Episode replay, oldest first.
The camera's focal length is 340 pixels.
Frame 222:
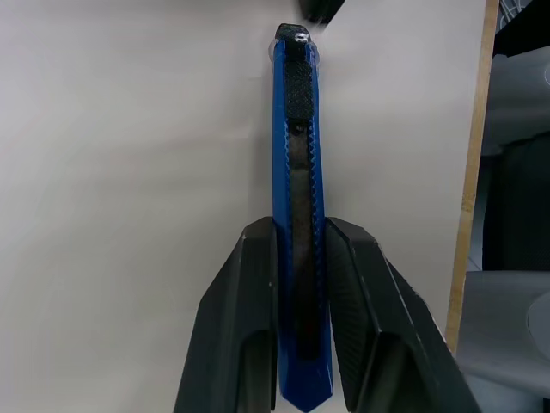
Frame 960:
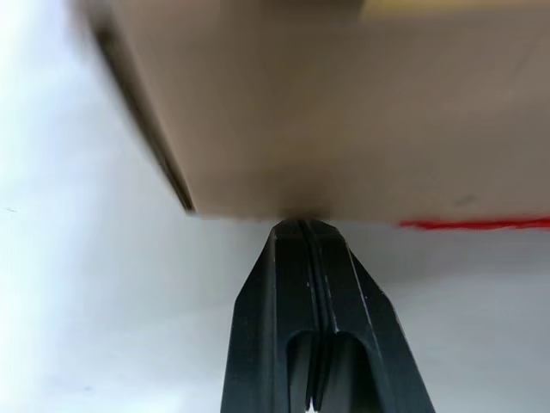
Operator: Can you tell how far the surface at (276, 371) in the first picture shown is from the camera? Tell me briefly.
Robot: Looks like 64 millimeters.
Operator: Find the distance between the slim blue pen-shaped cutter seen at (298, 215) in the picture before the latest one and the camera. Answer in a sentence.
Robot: I'd say 92 millimeters.
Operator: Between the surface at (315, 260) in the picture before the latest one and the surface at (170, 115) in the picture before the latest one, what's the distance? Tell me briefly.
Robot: Somewhere around 65 millimeters.
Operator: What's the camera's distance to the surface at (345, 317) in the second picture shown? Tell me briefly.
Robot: Looks like 59 millimeters.
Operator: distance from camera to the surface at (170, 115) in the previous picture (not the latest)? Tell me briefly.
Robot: 108 millimeters or so.
